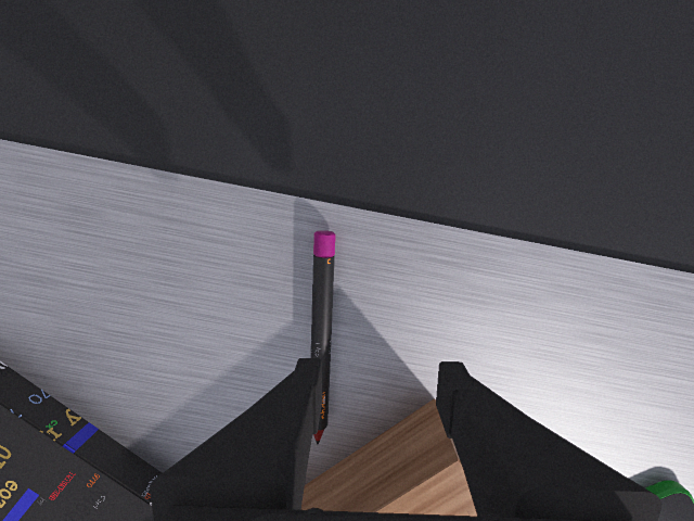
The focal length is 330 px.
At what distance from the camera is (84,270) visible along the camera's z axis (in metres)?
0.178

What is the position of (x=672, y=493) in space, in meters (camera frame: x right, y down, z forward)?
(0.187, 0.134, 0.191)

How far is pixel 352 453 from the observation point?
19.7cm

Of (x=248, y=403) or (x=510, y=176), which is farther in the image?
(x=248, y=403)

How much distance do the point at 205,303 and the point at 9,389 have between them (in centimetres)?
11.8

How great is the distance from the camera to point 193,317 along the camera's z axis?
7.17 inches

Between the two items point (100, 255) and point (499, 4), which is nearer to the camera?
point (499, 4)

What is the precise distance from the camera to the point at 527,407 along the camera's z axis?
7.48 inches

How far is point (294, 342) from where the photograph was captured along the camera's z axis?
0.184 metres

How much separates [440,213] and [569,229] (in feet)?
0.221

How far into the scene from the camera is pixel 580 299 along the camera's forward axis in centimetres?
17.6

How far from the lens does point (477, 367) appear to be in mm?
185

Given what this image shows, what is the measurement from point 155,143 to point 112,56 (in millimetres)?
43

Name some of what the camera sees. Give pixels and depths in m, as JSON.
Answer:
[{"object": "pen", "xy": [322, 314], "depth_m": 0.169}, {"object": "book", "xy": [64, 462], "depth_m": 0.182}]

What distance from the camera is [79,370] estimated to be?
0.190 meters

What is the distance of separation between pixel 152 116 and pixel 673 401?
1.046 feet

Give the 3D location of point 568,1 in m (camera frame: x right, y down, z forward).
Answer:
(0.100, -0.117, 0.150)

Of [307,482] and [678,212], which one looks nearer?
[678,212]
